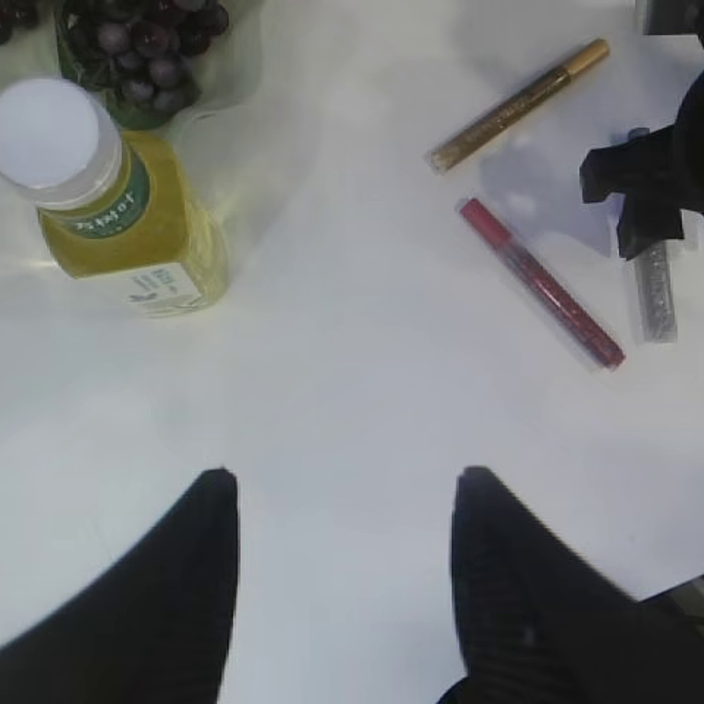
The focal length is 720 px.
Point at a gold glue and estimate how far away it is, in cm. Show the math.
Pixel: (518, 103)
Edge pixels: (432, 166), (608, 43)
Size in the image = sqrt((608 - 432)^2 + (166 - 43)^2) = 215 px
Actual size ≈ 13.2 cm
Distance = focal length * actual size / size in the image = 720 * 13.2 / 215 = 44.2 cm
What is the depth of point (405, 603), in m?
0.41
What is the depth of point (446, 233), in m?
0.44
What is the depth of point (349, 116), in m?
0.45
